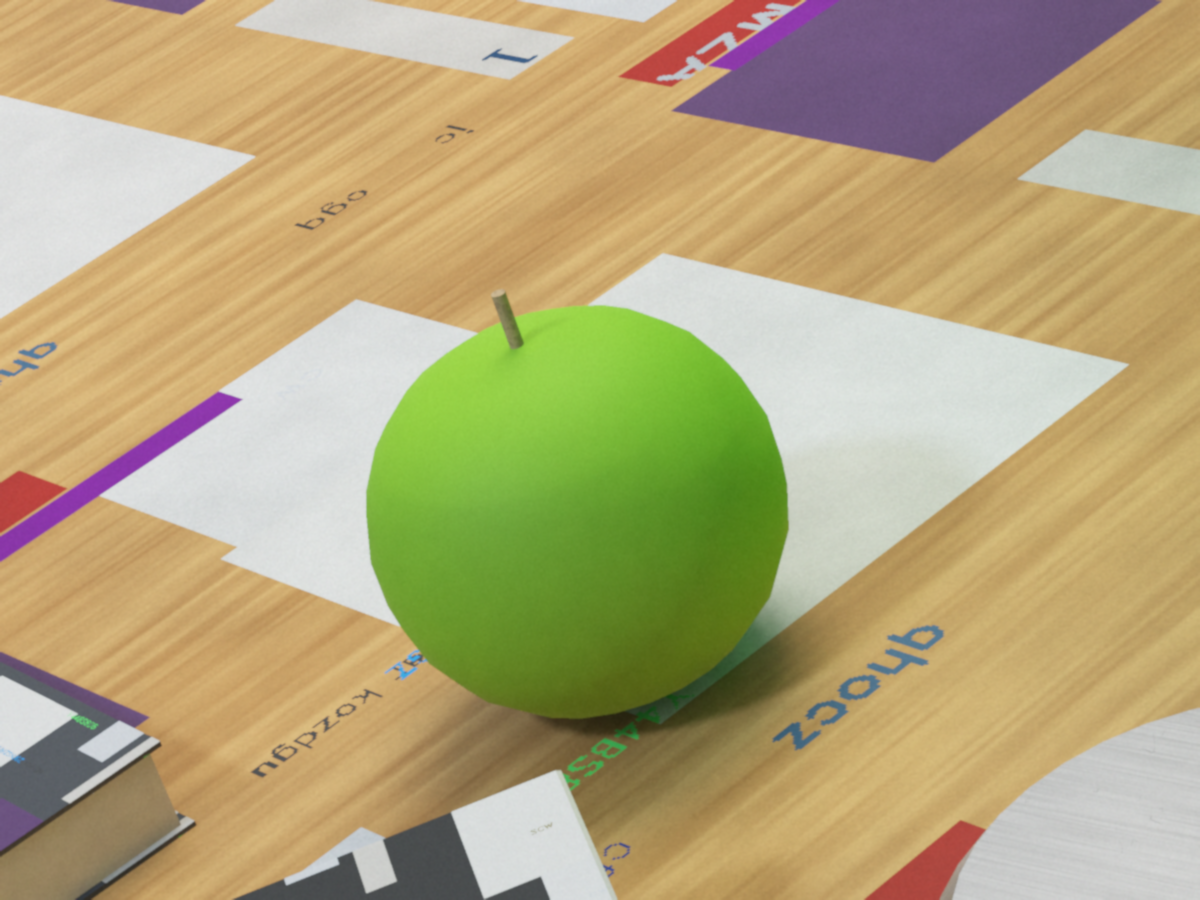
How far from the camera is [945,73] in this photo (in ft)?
2.88

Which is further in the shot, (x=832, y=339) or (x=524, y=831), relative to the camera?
(x=832, y=339)

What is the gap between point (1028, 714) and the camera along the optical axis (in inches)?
25.75

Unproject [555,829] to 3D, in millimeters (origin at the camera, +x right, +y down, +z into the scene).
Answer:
(-7, 56, 596)

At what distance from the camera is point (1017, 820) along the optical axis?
568 millimetres

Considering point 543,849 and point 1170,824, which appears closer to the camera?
point 1170,824

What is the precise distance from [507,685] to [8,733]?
0.10m

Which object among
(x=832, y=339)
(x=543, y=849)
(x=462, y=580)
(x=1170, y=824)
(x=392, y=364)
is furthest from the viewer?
(x=392, y=364)

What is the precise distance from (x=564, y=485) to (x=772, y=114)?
0.25m

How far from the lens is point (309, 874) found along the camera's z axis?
606mm

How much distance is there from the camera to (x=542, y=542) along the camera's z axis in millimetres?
653

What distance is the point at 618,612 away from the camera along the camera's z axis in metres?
0.66

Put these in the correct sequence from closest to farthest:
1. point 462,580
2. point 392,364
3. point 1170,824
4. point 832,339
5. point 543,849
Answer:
1. point 1170,824
2. point 543,849
3. point 462,580
4. point 832,339
5. point 392,364

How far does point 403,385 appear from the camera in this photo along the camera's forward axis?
0.83m

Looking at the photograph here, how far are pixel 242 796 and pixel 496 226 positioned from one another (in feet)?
0.69

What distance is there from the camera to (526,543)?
0.65 m

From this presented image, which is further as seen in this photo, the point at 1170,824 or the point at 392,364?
the point at 392,364

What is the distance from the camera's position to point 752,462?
0.67 metres

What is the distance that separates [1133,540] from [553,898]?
0.506ft

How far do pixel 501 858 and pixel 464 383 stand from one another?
10.4 centimetres

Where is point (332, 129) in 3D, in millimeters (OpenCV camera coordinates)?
(-63, -76, 957)

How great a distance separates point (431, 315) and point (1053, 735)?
9.59 inches

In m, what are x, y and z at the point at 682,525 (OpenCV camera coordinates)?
(0.013, 0.012, 0.657)
